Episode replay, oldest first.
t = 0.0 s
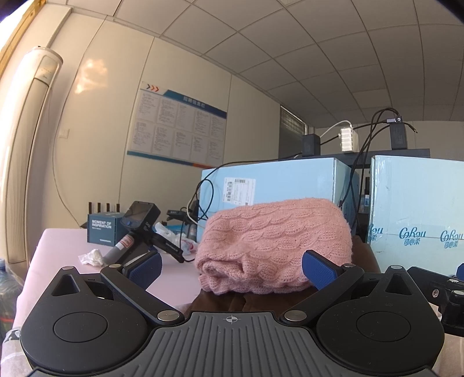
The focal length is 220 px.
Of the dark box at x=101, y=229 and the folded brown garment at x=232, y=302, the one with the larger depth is the dark box.
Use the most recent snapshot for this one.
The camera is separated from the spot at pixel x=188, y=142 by 2.30 m.
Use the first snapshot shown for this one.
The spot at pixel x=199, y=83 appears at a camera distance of 2.33 m.
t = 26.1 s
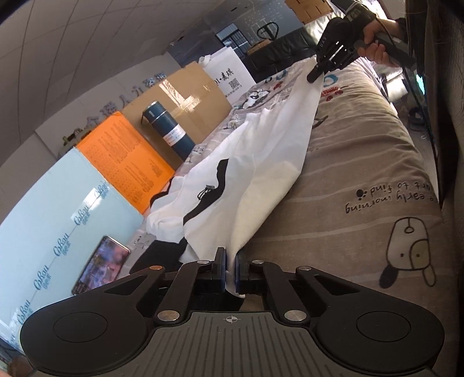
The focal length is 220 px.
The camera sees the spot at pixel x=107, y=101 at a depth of 3.83 m.
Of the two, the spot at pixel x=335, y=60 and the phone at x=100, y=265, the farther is the phone at x=100, y=265.
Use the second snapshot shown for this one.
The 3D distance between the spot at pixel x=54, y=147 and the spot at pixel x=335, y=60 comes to 4.42 m.
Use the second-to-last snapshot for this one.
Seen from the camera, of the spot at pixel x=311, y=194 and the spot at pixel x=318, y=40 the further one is the spot at pixel x=318, y=40.
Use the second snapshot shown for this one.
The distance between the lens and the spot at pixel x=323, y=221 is 0.19 m.
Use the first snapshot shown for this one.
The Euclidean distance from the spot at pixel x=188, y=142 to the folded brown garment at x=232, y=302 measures 2.24 m.
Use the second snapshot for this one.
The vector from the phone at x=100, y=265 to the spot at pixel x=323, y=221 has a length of 0.44 m.
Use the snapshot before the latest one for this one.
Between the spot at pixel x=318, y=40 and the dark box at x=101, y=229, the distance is 2.51 m.
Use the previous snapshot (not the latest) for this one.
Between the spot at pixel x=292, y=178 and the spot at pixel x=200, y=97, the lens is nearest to the spot at pixel x=292, y=178.
